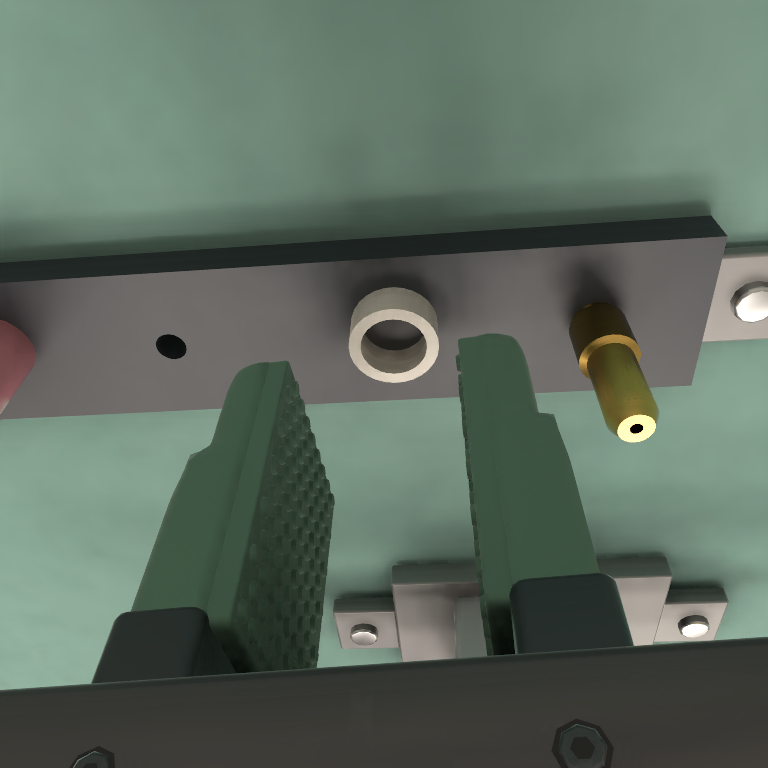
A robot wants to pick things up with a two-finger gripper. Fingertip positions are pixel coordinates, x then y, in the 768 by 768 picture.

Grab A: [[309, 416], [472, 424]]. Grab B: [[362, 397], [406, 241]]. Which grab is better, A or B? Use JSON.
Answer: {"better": "B", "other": "misses"}

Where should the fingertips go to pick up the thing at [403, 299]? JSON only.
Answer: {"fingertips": [[302, 325], [483, 330]]}

